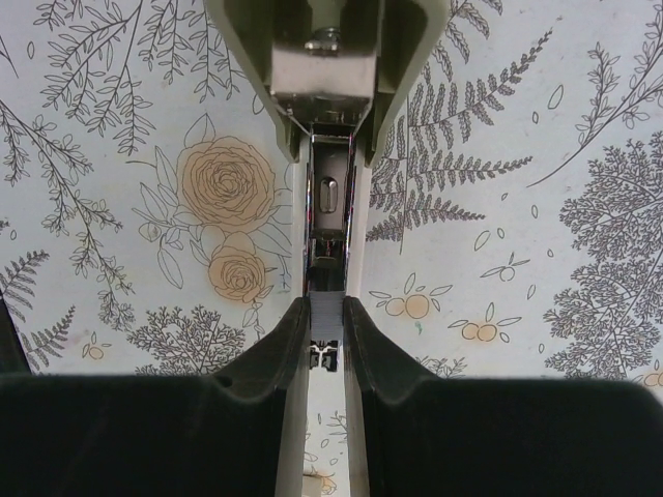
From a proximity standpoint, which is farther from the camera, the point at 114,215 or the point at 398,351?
the point at 114,215

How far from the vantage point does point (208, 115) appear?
0.15m

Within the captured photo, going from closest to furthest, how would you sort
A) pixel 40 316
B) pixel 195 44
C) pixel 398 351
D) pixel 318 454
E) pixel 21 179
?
1. pixel 398 351
2. pixel 195 44
3. pixel 21 179
4. pixel 40 316
5. pixel 318 454

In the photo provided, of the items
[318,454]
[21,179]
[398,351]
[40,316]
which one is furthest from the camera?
[318,454]

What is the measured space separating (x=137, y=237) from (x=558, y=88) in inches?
7.00

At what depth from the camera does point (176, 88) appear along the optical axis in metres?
0.15

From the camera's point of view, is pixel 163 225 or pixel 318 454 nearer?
pixel 163 225

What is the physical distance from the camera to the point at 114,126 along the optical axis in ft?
0.52

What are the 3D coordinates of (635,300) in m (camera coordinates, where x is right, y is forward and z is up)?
(0.136, 0.181, -0.021)

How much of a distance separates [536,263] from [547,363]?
5.7 cm

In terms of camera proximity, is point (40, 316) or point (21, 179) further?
point (40, 316)

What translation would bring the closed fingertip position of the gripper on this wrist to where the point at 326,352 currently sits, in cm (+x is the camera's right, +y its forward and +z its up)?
(-0.1, 0.6, -1.9)

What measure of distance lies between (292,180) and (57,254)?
0.11 metres

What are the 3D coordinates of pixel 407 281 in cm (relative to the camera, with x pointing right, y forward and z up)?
(3.4, 18.1, -1.2)

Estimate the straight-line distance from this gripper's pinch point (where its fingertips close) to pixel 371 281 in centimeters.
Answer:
3.8

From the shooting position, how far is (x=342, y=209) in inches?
5.04

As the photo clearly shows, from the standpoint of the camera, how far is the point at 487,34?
139mm

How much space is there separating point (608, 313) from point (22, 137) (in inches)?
10.27

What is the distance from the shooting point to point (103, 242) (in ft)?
0.58

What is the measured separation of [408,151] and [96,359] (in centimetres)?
18.4

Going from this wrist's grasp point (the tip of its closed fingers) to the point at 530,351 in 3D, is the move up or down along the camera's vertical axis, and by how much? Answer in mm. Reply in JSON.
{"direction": "down", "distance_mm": 28}

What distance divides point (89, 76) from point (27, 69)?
0.91 inches

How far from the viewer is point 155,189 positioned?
0.17 meters

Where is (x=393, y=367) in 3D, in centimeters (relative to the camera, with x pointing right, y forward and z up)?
(1.2, 8.2, -2.3)

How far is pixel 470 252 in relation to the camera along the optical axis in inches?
6.84

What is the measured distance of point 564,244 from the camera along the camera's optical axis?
171mm

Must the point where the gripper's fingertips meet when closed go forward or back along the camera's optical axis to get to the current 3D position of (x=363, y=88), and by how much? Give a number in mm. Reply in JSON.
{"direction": "back", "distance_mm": 71}
